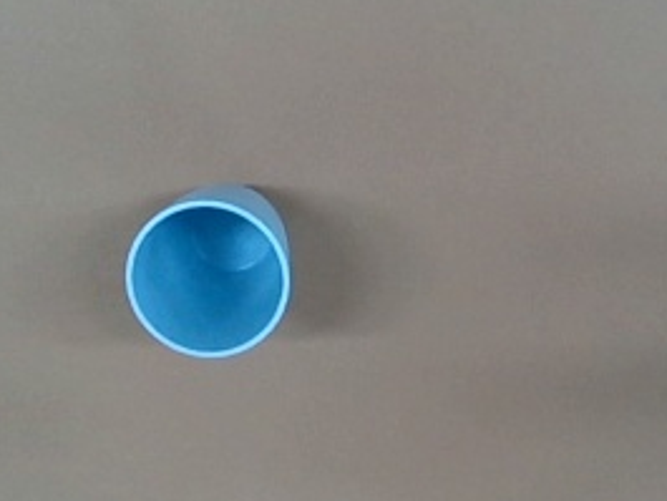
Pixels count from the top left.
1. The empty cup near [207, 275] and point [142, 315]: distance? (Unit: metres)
0.096
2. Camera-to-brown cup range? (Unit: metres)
brown cup not found
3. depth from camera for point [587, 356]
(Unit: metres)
0.588
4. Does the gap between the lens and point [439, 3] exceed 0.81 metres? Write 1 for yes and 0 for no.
0
